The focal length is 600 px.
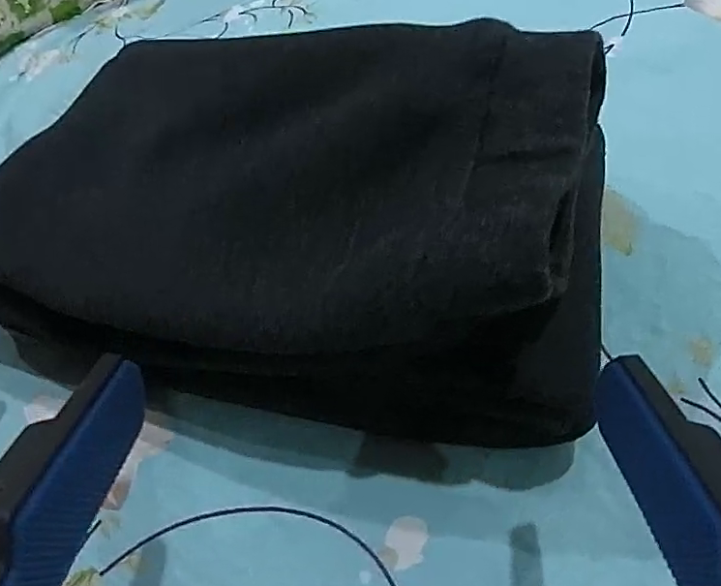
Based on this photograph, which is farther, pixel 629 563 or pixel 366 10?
pixel 366 10

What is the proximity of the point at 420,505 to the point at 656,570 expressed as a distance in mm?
69

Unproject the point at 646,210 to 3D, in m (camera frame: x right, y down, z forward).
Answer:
(0.112, -0.029, 0.212)

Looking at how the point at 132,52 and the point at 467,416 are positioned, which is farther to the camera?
the point at 132,52

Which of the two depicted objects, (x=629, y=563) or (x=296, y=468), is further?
(x=296, y=468)

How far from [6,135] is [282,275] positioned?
13.57 inches

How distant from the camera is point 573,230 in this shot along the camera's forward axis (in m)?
0.16

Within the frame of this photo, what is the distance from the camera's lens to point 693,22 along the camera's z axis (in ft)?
0.94

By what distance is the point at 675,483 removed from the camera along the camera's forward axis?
8.4cm

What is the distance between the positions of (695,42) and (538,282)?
25.5 centimetres

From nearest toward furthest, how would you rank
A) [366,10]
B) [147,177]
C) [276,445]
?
1. [276,445]
2. [147,177]
3. [366,10]

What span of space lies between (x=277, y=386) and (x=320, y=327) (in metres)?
0.04

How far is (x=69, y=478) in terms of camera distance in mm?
87

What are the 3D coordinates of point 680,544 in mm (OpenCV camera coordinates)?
(50, 43, 80)

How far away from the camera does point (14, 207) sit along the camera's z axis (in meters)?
0.21

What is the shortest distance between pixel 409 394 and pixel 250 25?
339mm

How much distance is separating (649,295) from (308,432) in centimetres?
12.1

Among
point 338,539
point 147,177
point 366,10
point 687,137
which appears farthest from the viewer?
point 366,10

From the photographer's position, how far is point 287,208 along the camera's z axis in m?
0.17

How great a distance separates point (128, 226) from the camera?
0.19 meters

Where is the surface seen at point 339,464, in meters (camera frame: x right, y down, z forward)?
(-0.006, 0.052, 0.176)

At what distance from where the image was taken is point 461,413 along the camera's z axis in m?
0.16

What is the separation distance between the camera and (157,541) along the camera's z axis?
165 mm
